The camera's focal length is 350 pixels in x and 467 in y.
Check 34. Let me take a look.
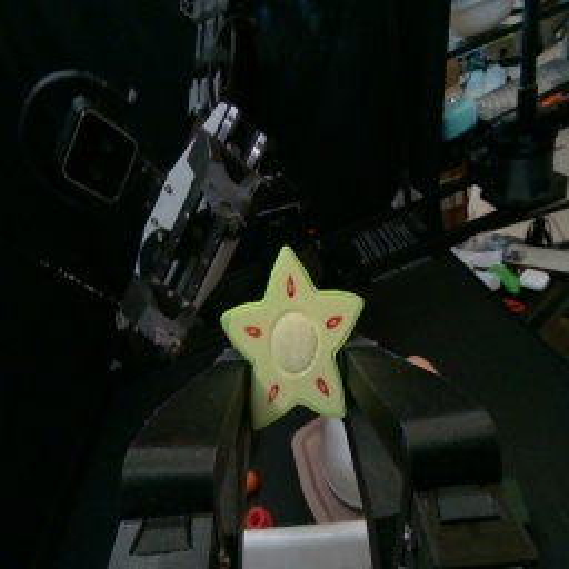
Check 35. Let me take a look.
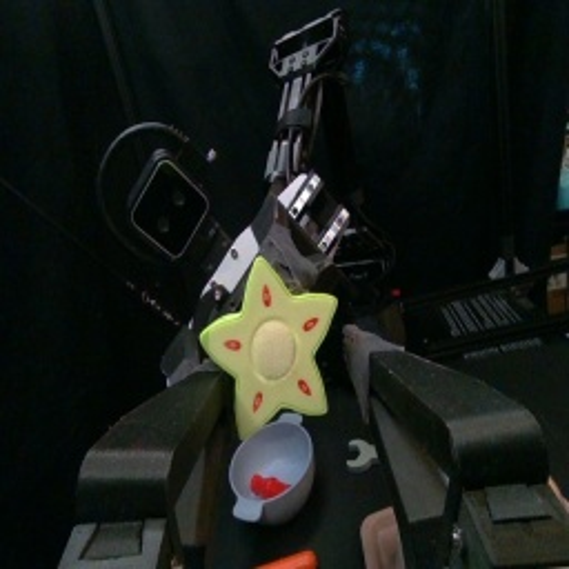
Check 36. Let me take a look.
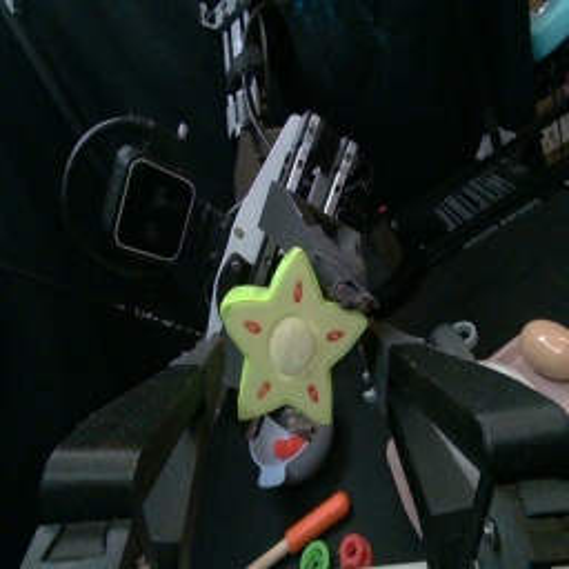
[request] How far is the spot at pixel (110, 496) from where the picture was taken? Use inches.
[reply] 2.7
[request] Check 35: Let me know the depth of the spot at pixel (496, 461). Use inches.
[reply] 2.8
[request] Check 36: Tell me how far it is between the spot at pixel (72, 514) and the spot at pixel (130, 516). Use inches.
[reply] 0.4
